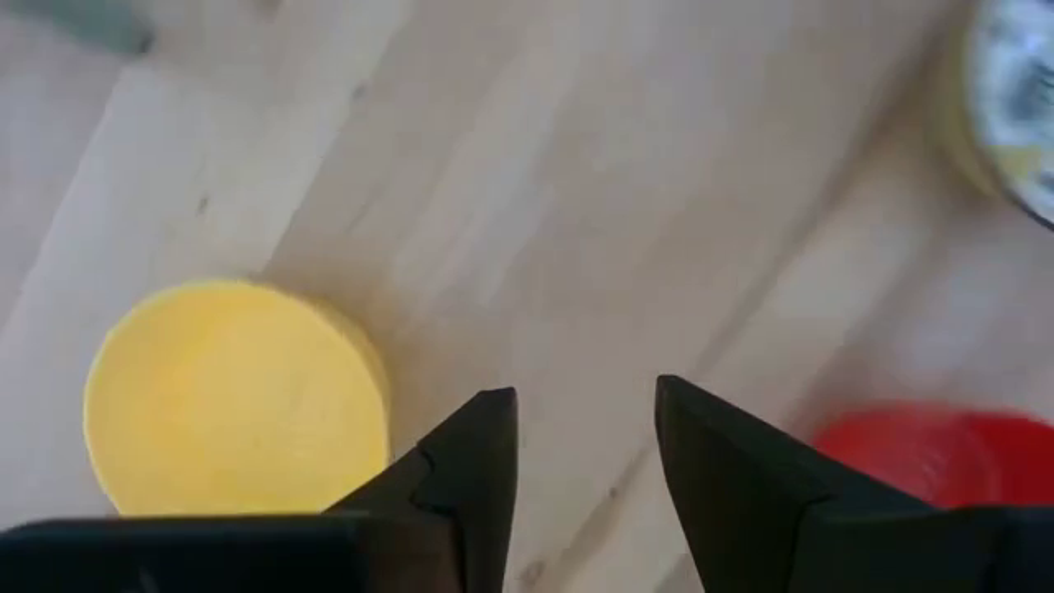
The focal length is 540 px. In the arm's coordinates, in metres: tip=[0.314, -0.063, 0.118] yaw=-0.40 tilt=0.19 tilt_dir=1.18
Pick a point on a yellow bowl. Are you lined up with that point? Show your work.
Yellow bowl: pixel (236, 392)
Spot straight below the gripper: (556, 300)
Offset right in the image ~ -0.146 m
Offset up in the image ~ -0.042 m
Image right, in the arm's axes = (cos(yaw), sin(yaw)) = (cos(-0.40), sin(-0.40)) = (0.921, -0.389)
Image up, in the arm's axes = (-sin(yaw), cos(yaw)) = (0.389, 0.921)
Move = offset right * image right + offset up * image up = -0.146 * (0.921, -0.389) + (-0.042) * (0.389, 0.921) = (-0.151, 0.018) m
Goal = tip + move = (0.314, -0.063) + (-0.151, 0.018) = (0.163, -0.045) m
Distance to move = sqrt((-0.151)**2 + 0.018**2) = 0.152 m
Lined up (within 0.02 m)? 0.152 >= 0.02, so no
